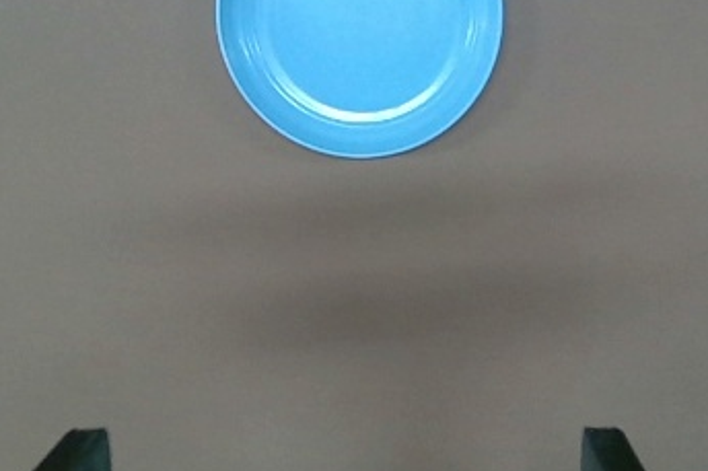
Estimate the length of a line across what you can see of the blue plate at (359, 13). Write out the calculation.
True span: about 19.8 cm
Opposite edges: (217, 14), (503, 14)
Span in pixels = 503 - 217 = 286 px
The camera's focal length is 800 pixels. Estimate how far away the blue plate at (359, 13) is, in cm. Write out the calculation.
Depth = focal length * true span / span in pixels = 800 * 19.8 / 286 = 55.4 cm
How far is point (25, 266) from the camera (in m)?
0.612
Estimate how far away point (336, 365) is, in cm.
62.3
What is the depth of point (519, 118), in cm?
58.5
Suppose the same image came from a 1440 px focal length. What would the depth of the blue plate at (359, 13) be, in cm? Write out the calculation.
Depth = focal length * true span / span in pixels = 1440 * 19.8 / 286 = 99.7 cm
